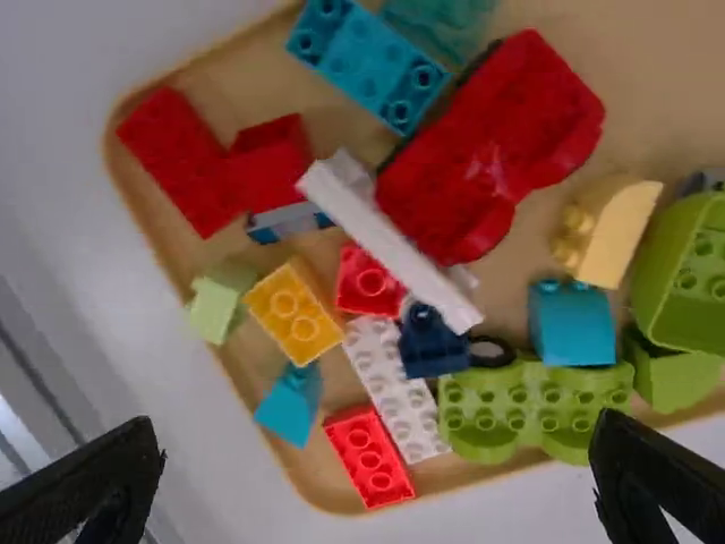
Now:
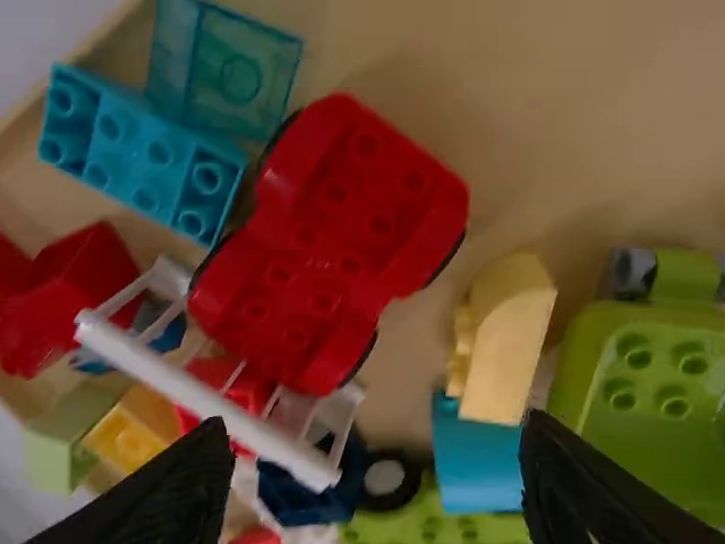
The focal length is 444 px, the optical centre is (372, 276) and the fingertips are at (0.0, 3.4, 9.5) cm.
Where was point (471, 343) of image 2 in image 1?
[593, 222]
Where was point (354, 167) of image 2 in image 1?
[536, 81]
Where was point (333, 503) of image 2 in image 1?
[463, 352]
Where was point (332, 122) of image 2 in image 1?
[527, 47]
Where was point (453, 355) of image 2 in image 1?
[560, 245]
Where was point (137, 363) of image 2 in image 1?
[348, 204]
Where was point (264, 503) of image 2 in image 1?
[399, 356]
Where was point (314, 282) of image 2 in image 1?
[482, 169]
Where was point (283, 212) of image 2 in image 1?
[480, 108]
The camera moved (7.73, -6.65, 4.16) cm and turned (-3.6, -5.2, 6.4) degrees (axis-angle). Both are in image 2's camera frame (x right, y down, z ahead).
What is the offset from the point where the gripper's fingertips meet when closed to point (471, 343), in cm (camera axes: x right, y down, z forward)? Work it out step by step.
In image 1: (593, 222)
Lens distortion: small
Without the rotation = (593, 222) rotated by (3.6, 5.2, -6.4) degrees = (639, 162)
Disparity in y = 162 − 343 = -181 px
Pixels from centre = 162 − 276 = -114 px
Depth = (focal length × move down − pixels from centre × move ahead) ÷ disparity = (444 × (-6.65) − (-114) × 4.16) ÷ (-181) = (-2952.6 − (-474.24)) ÷ (-181) = -2478.36 ÷ (-181) = 13.7 cm
Right of the camera = (x − centre x) × depth ÷ focal length = (471 − 372) × 13.7 ÷ 444 = 3.1 cm
Down from the camera = (y − centre y) × depth ÷ focal length = (343 − 276) × 13.7 ÷ 444 = 2.1 cm
Offset = (right, down, depth) − fingertips = (3.1, 2.1, 13.7) − (0.0, 3.4, 9.5) = (3.1, -1.3, 4.2) cm
Between the fingers? no
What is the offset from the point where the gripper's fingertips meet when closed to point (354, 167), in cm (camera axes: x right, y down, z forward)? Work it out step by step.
In image 1: (536, 81)
Lens distortion: small
Without the rotation = (536, 81) rotated by (3.6, 5.2, -6.4) degrees = (563, 18)
Disparity in x = 563 − 354 = 209 px
Pixels from centre = 563 − 372 = 191 px
Depth = (focal length × move right − pixels from centre × move ahead) ÷ disparity = (444 × 7.73 − 191 × 4.16) ÷ 209 = (3432.12 − 794.56) ÷ 209 = 2637.56 ÷ 209 = 12.6 cm
Right of the camera = (x − centre x) × depth ÷ focal length = (354 − 372) × 12.6 ÷ 444 = -0.5 cm
Down from the camera = (y − centre y) × depth ÷ focal length = (167 − 276) × 12.6 ÷ 444 = -3.1 cm
Offset = (right, down, depth) − fingertips = (-0.5, -3.1, 12.6) − (0.0, 3.4, 9.5) = (-0.5, -6.5, 3.1) cm
Between the fingers? no
